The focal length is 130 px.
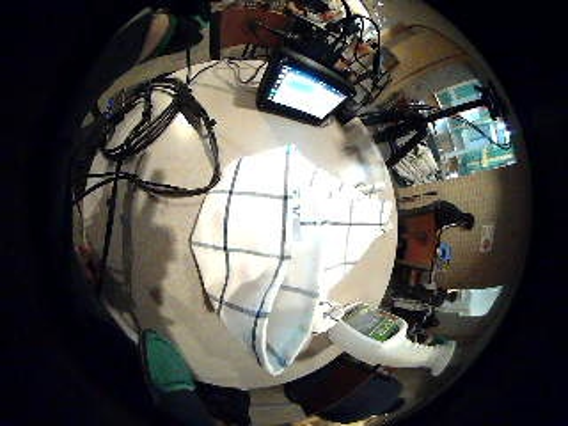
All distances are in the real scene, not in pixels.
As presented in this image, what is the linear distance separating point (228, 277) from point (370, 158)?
403 mm

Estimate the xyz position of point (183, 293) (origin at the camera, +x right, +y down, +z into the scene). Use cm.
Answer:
(-12.5, 10.6, 11.3)

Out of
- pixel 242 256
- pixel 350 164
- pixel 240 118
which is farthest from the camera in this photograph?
pixel 350 164

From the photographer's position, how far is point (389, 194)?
14.14 inches

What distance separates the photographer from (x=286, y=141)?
202 millimetres

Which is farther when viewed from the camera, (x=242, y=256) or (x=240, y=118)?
(x=240, y=118)

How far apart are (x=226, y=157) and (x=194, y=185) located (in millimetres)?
54

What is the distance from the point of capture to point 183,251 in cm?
12.2

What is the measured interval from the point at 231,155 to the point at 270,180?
7.9cm

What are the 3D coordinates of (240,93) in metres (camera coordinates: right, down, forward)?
(-0.080, -0.188, 0.173)

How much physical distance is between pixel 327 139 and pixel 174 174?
0.265m

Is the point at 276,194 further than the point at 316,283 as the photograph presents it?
Yes

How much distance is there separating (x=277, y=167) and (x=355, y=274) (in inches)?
10.66

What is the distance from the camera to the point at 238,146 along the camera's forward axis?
16.6 centimetres

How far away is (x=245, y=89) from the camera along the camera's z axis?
7.02 inches

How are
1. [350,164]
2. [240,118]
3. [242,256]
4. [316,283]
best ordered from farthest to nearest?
[350,164] > [240,118] > [242,256] > [316,283]

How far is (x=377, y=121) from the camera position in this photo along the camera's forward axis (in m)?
0.317

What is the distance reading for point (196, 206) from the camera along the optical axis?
0.136 m

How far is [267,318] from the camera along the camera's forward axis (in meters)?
0.069

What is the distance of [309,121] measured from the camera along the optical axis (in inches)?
8.90

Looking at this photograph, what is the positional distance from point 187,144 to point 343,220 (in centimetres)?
22.7

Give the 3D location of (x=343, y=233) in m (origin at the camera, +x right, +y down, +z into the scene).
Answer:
(0.073, 0.037, 0.168)
